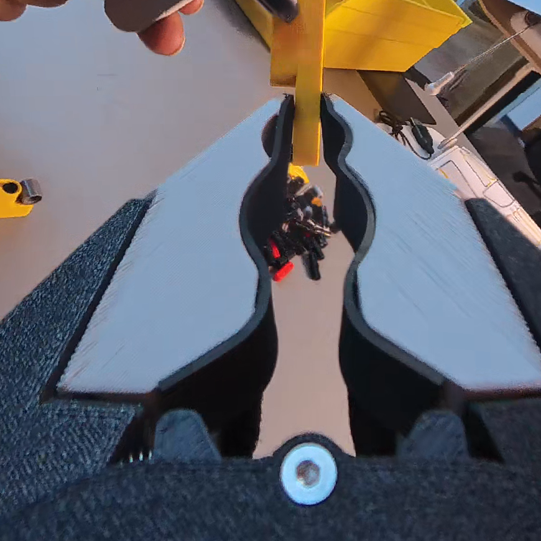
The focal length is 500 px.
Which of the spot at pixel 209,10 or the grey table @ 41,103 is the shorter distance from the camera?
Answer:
the grey table @ 41,103
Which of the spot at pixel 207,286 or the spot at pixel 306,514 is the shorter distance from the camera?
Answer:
the spot at pixel 306,514
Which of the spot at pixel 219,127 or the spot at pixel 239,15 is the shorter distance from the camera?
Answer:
the spot at pixel 219,127
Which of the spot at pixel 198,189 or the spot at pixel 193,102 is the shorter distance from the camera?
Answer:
the spot at pixel 198,189
